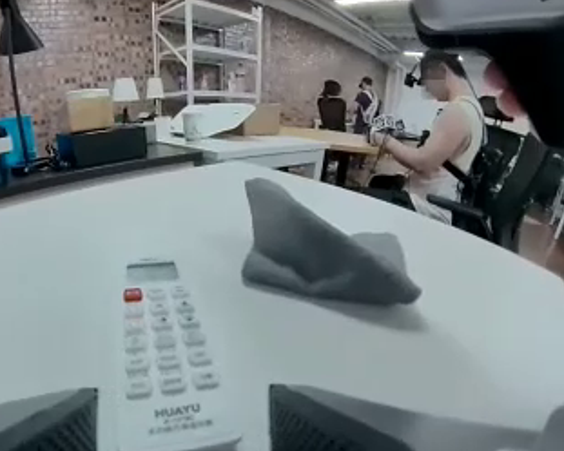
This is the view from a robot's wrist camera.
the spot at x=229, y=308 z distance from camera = 17.1 cm.
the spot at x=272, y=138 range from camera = 109.3 cm.
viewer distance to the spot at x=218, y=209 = 33.2 cm.
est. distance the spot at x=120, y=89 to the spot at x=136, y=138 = 150.9 cm.
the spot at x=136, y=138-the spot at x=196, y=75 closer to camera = The spot at x=136, y=138.
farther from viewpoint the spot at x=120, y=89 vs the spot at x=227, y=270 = The spot at x=120, y=89.
